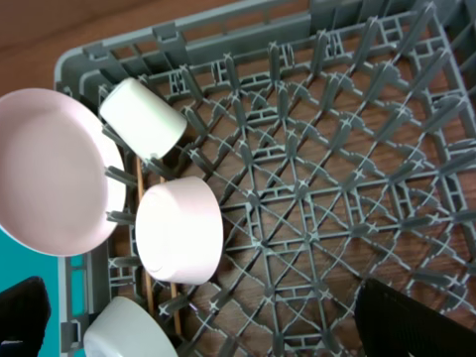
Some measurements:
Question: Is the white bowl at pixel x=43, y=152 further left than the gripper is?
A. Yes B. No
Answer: A

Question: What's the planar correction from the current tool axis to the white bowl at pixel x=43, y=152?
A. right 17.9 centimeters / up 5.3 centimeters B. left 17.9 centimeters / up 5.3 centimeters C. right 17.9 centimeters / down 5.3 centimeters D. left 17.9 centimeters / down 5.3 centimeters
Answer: D

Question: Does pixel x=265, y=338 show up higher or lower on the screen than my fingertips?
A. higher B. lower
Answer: B

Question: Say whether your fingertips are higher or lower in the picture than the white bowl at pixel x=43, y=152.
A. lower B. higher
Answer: A

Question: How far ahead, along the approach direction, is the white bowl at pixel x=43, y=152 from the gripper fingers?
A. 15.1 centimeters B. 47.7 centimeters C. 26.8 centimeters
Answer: C

